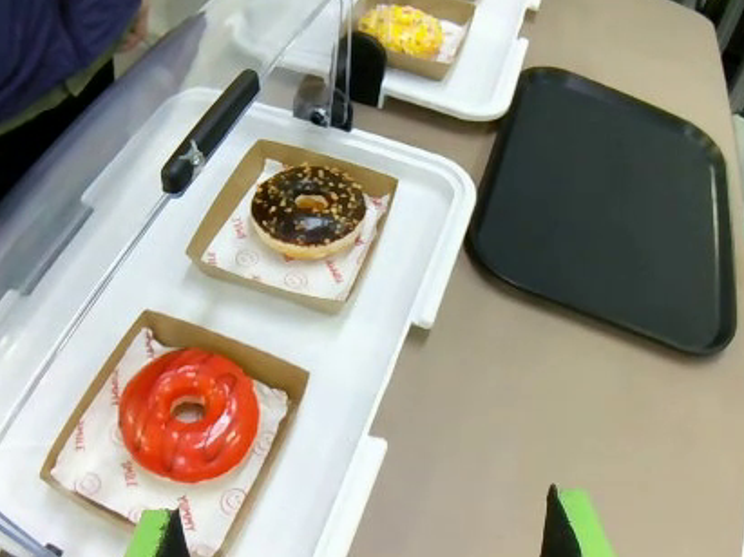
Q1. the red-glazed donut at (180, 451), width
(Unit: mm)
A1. 89 mm

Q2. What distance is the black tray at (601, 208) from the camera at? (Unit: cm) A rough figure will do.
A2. 59 cm

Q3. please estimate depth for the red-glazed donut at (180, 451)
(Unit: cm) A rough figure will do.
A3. 39 cm

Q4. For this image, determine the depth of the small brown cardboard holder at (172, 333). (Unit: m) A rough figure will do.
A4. 0.46 m

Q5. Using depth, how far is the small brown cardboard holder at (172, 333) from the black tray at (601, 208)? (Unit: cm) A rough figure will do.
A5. 42 cm

